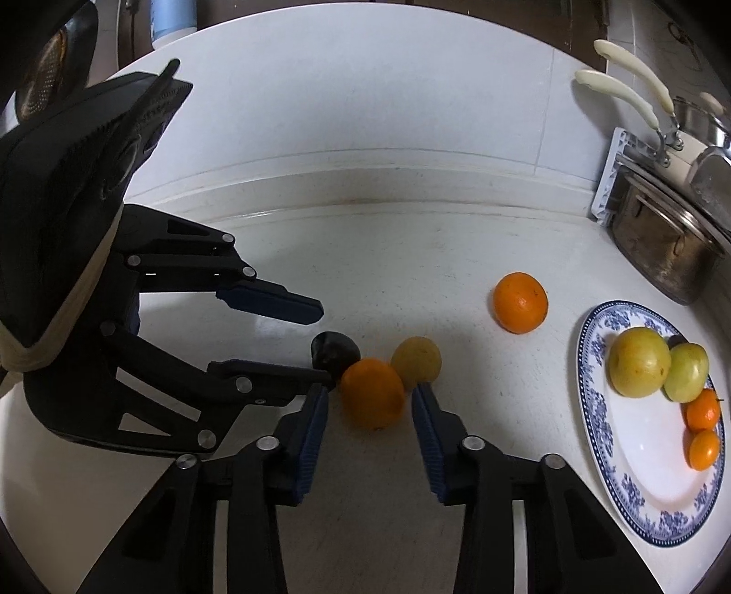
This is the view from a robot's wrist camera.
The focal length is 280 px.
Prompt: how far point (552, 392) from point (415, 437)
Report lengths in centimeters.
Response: That's roughly 9.0 centimeters.

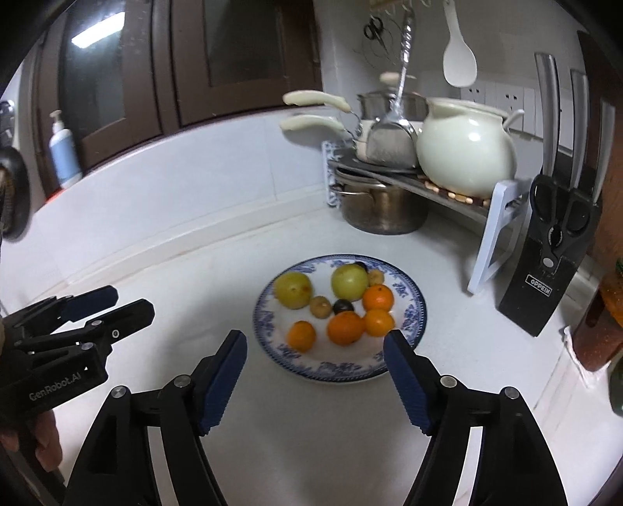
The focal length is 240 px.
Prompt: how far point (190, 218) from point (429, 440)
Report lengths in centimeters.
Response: That's roughly 53.4 centimeters.

